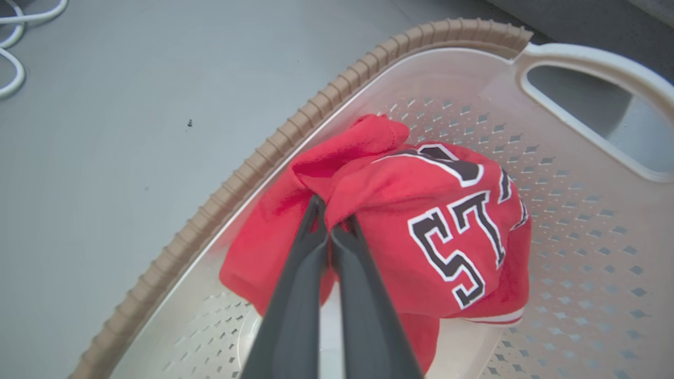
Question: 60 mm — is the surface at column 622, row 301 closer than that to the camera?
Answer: Nope.

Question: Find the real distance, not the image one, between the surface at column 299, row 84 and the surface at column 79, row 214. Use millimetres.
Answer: About 271 mm.

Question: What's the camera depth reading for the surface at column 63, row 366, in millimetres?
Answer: About 220 mm.

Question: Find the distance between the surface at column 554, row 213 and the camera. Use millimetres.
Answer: About 180 mm.

